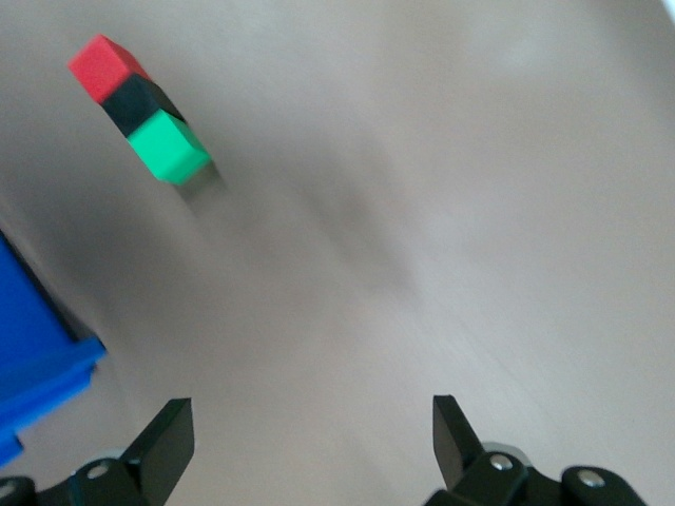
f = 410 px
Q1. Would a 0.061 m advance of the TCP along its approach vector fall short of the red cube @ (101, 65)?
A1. Yes.

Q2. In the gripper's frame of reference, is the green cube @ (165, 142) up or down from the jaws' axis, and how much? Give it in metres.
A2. up: 0.12

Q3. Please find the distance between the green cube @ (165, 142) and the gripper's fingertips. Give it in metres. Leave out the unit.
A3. 0.22

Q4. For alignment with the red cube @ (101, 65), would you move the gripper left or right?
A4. left

